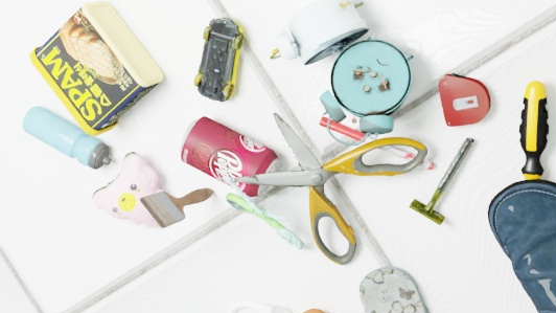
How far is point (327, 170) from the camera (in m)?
1.11
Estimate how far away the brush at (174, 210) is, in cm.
116.1
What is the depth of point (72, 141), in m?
1.25
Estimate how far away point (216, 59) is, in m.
1.14
